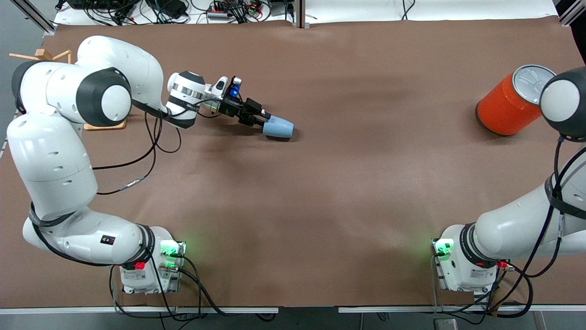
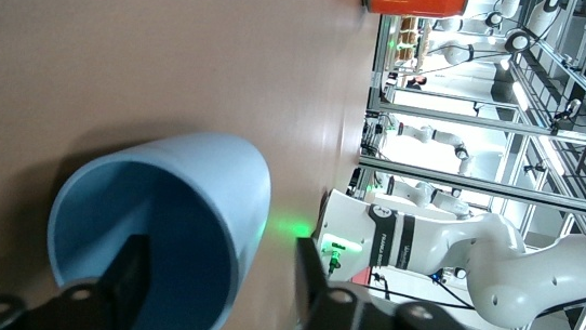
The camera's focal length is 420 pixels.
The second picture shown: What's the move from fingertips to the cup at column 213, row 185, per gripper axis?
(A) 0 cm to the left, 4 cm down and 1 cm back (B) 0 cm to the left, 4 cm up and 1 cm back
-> B
